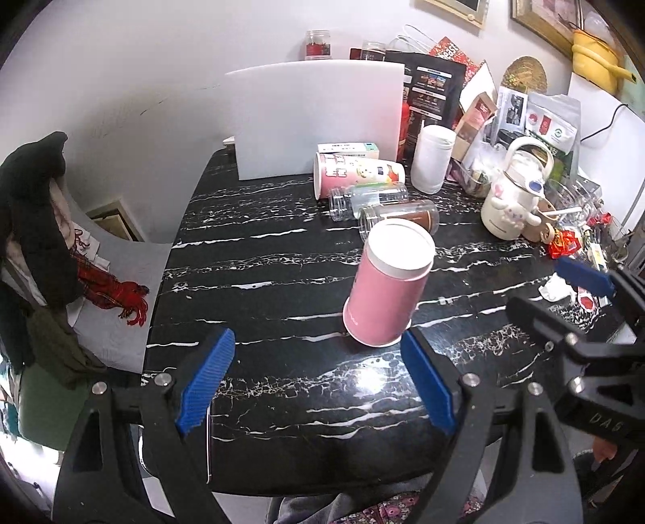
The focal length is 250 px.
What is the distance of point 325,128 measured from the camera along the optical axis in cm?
46.1

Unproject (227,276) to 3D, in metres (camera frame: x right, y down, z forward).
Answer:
(-0.138, 0.028, 0.358)

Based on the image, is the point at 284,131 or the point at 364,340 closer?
the point at 364,340

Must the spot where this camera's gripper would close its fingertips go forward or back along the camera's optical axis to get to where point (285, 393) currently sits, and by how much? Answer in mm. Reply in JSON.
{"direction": "forward", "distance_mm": 121}

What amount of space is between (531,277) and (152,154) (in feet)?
3.46

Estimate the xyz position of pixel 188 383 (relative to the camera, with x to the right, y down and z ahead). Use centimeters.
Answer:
(-4.5, 4.3, 7.0)

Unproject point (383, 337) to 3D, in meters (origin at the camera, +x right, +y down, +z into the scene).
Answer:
(0.075, 0.092, 0.269)

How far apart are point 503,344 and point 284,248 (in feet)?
1.21

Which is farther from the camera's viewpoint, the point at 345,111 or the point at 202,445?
the point at 345,111

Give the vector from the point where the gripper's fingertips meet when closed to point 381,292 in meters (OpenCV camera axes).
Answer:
(0.055, -0.005, 0.083)

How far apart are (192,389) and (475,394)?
9.6 centimetres

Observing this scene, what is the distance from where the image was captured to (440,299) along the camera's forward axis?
32.1cm

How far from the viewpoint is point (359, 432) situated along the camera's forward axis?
8.58 inches

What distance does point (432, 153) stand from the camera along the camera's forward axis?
16.26 inches

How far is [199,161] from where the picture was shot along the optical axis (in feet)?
2.24

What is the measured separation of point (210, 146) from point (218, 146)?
0.088ft

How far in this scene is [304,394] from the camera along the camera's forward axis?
0.25 meters

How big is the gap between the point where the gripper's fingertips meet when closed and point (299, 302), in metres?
0.20

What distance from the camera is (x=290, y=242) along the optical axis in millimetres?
398

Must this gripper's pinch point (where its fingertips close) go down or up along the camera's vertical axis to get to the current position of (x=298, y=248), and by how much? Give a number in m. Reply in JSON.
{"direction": "up", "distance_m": 0.051}

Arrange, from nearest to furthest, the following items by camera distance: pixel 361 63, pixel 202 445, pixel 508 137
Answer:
pixel 202 445
pixel 361 63
pixel 508 137

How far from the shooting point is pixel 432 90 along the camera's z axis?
0.41 m

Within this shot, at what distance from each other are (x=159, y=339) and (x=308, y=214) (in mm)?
326

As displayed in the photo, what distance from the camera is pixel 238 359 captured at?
0.28m

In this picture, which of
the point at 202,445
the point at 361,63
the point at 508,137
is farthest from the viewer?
the point at 508,137

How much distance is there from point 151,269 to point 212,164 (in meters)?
0.44
